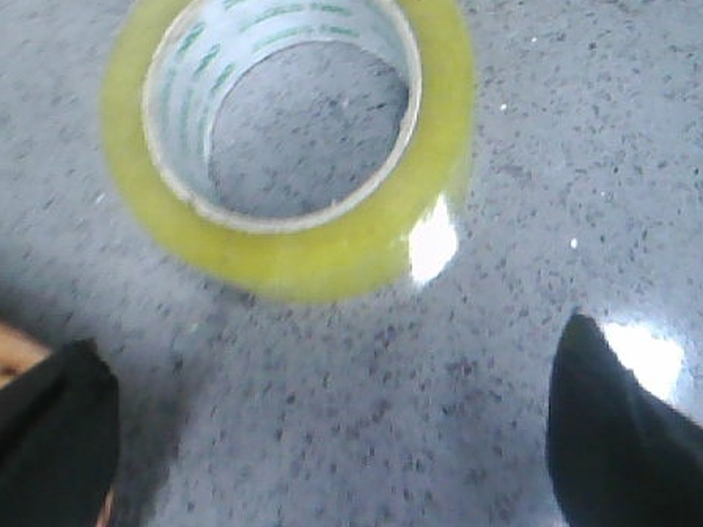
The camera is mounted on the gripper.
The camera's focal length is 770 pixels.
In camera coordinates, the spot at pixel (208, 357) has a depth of 10.2 inches.
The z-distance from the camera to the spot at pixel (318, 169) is 10.4 inches.
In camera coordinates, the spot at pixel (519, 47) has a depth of 10.2 inches.
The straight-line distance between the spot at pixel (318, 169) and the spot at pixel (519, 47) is 3.1 inches.
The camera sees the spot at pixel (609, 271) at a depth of 9.5 inches.
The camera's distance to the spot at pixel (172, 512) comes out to 9.9 inches.
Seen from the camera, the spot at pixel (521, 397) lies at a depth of 9.4 inches.
